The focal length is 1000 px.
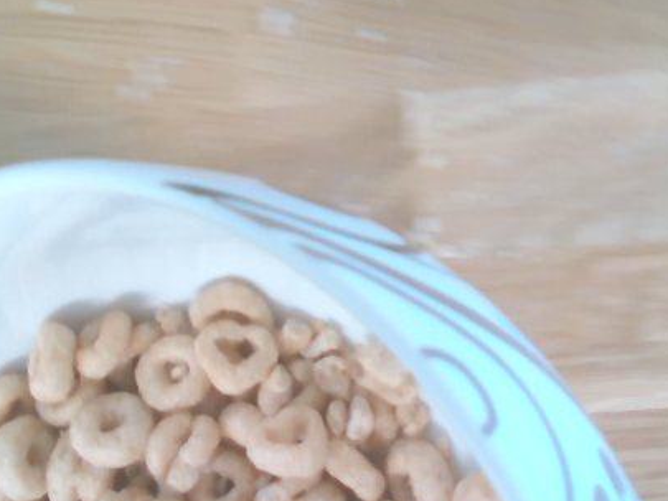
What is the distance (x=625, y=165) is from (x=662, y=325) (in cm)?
4.8

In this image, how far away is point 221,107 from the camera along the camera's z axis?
0.303 metres

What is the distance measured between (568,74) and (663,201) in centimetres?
4.7

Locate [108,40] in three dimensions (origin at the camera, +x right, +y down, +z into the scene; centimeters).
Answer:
(-6.9, -6.4, 30.4)

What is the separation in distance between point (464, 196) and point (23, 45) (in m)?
0.141

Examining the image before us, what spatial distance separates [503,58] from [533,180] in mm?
38

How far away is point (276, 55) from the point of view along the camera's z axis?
0.990 ft

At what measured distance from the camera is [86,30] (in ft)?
0.999

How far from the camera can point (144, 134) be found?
30.3 centimetres

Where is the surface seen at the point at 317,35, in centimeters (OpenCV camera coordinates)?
(-0.5, -6.6, 30.1)

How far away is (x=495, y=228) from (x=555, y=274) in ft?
0.073

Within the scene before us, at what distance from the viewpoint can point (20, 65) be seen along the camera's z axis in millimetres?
305

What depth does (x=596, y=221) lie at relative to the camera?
296 mm

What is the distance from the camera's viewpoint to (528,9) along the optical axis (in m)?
0.298

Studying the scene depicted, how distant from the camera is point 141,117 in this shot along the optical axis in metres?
0.304

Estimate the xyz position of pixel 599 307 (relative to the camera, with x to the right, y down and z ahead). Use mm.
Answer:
(79, 17, 296)

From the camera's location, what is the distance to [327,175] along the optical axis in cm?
30.1
